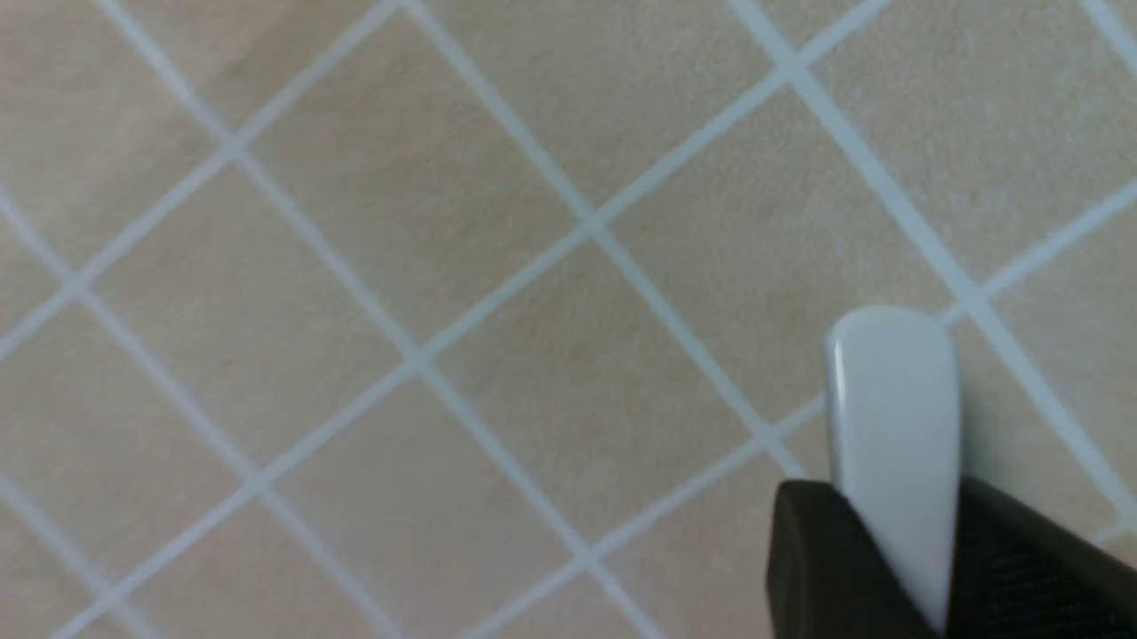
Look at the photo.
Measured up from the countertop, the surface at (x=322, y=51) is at 0 millimetres.
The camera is 136 millimetres above the countertop.
